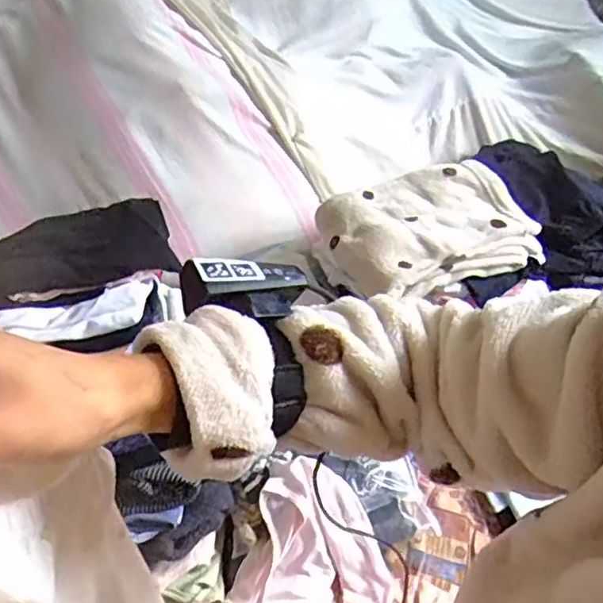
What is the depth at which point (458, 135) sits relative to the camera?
175.1cm

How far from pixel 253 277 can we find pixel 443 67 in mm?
1663

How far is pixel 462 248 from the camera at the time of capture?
953 millimetres

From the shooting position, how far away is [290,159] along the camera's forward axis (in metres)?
1.190

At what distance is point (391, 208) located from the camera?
1.001 meters

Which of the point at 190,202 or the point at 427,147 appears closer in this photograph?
the point at 190,202

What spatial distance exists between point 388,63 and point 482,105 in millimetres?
379

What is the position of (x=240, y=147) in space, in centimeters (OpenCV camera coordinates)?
(-11.3, -28.2, 113.4)

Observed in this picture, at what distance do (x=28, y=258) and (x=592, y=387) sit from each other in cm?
87.1

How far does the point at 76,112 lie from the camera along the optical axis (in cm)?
103.0

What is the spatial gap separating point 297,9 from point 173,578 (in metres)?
1.145

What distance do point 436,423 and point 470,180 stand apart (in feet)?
2.638

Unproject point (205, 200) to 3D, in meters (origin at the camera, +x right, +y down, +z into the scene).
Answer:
(-0.169, -0.177, 1.075)

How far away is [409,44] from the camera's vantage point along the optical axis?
1686 millimetres

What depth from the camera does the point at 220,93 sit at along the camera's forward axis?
3.650 feet

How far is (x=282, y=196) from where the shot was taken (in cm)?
116.0

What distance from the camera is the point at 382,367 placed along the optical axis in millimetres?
332

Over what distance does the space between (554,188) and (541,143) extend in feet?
2.002

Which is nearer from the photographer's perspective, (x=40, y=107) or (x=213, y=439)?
(x=213, y=439)

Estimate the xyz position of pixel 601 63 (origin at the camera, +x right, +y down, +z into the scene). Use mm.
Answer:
(931, -737, 1900)

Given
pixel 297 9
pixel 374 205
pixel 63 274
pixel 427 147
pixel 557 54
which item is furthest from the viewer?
pixel 557 54

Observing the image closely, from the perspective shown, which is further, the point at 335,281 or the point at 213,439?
the point at 335,281

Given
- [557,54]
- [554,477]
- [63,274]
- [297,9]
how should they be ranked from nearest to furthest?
[554,477], [63,274], [297,9], [557,54]
